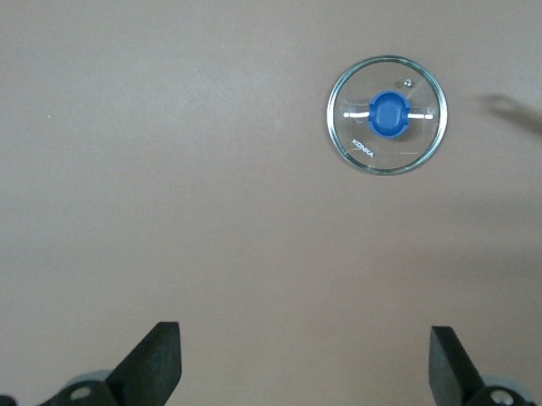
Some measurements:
Prompt: Please report the left/right offset of the lid from the gripper. (Unit: inches) Just the number. Count right as positive.
Response: +3.3

Prompt: what is distance of the lid to the camera
(Unit: inches) Just the number.
Response: 22.4

Prompt: how much up/down does the arm need to go, in the gripper's own frame, to face the lid straight on
(Unit: inches) Just the number. Use signs: + is down.
Response: -5.3

